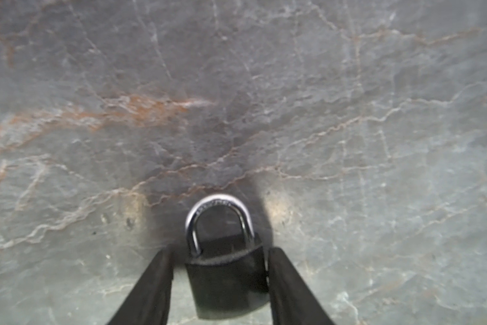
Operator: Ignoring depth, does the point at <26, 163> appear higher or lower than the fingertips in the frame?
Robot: Higher.
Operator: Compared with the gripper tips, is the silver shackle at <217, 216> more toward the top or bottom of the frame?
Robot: Top.
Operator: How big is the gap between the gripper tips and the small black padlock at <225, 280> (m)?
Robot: About 0.010 meters.
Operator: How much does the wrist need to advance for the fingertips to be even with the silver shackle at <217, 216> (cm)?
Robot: About 0.9 centimeters.
